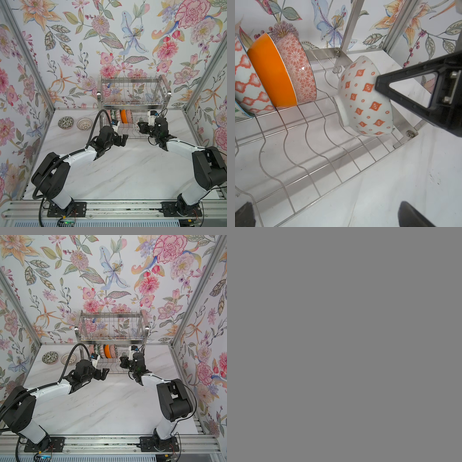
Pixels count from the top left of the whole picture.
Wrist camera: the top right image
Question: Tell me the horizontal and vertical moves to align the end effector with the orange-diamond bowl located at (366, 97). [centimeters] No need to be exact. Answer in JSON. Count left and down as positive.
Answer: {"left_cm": -5, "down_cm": -4}

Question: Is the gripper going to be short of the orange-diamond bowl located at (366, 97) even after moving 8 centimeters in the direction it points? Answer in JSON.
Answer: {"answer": true}

